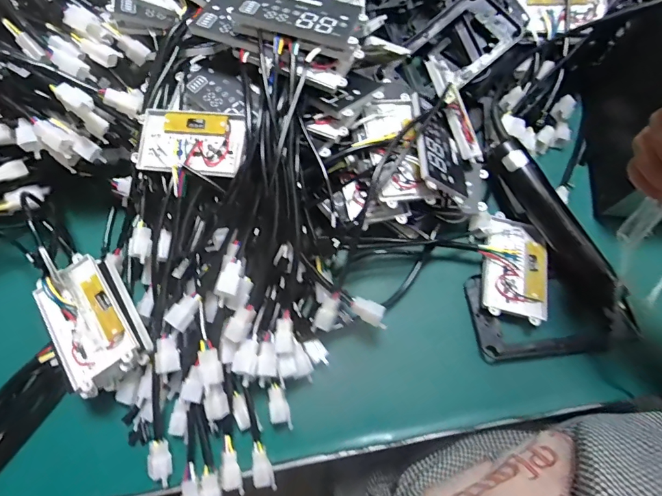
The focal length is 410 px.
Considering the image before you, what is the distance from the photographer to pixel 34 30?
1.268 feet

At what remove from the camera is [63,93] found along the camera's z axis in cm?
36.1

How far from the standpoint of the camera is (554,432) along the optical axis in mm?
334

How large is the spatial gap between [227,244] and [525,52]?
0.429 m

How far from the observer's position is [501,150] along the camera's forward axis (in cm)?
44.6

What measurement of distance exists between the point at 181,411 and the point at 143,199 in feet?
0.687

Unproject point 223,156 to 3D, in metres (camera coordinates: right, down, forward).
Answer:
(-0.102, -0.086, 0.383)

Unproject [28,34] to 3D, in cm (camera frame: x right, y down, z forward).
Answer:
(-28.7, -20.3, 38.4)

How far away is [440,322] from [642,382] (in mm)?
193

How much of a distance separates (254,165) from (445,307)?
244 mm

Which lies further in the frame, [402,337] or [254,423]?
[402,337]

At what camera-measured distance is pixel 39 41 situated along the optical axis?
38.5 centimetres

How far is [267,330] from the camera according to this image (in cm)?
37.8

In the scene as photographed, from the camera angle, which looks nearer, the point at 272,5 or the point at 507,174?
the point at 272,5

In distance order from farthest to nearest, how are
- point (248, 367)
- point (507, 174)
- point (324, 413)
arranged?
1. point (507, 174)
2. point (324, 413)
3. point (248, 367)

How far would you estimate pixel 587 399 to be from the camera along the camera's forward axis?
1.316 feet

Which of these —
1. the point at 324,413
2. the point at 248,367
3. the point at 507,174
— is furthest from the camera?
the point at 507,174

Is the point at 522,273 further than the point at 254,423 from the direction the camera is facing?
Yes

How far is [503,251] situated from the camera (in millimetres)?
429

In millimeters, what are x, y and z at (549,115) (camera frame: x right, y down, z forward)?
(261, -159, 486)

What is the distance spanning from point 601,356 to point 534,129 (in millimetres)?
262

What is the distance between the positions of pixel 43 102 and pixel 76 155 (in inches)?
2.19

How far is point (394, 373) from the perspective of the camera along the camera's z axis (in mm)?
415
